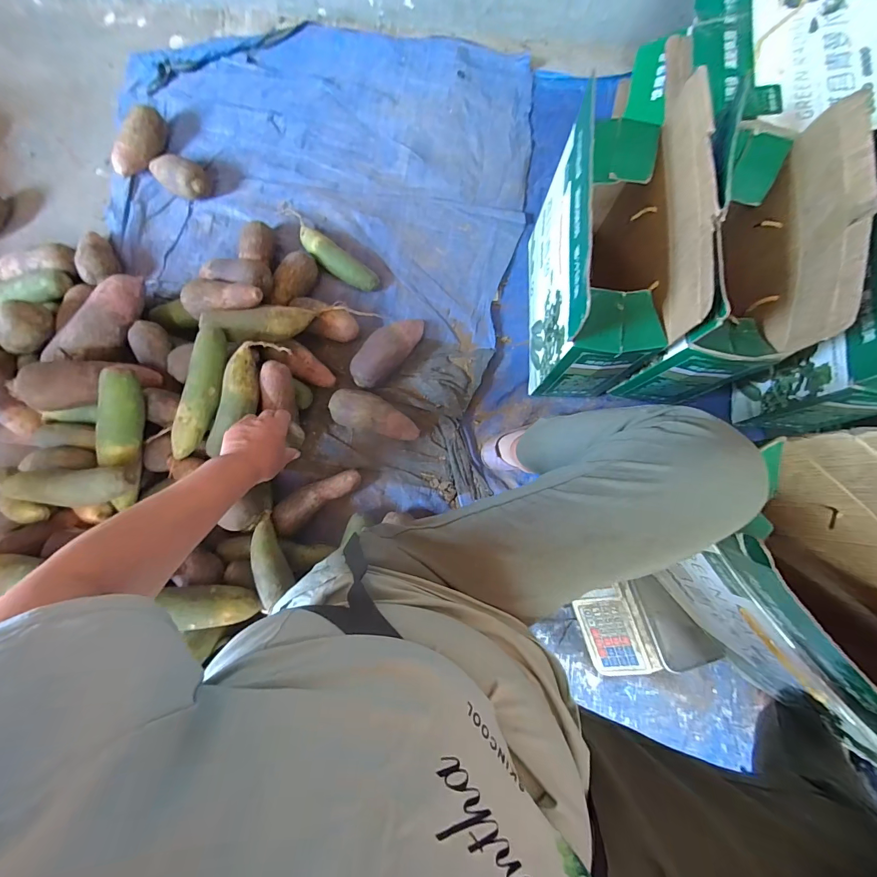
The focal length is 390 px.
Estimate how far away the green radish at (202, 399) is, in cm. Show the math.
Edges: (216, 326), (181, 459)
Physical size ≈ 23.2 cm
Size in the image = √((216 - 181)² + (459 - 326)²) = 138 px
Depth = focal length × physical size / size in the image = 390 × 23.2 / 138 = 65.6 cm
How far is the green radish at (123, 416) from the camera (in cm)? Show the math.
Edges: (123, 368), (118, 466)
Physical size ≈ 15.8 cm
Size in the image = √((123 - 118)² + (466 - 368)²) = 98 px
Depth = focal length × physical size / size in the image = 390 × 15.8 / 98 = 62.9 cm
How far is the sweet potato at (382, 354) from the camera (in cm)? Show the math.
Edges: (419, 319), (358, 386)
Physical size ≈ 18.4 cm
Size in the image = √((419 - 358)² + (386 - 319)²) = 91 px
Depth = focal length × physical size / size in the image = 390 × 18.4 / 91 = 78.9 cm
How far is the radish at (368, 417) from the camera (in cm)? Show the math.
Edges: (328, 408), (418, 428)
Physical size ≈ 18.0 cm
Size in the image = √((418 - 328)² + (428 - 408)²) = 92 px
Depth = focal length × physical size / size in the image = 390 × 18.0 / 92 = 76.3 cm
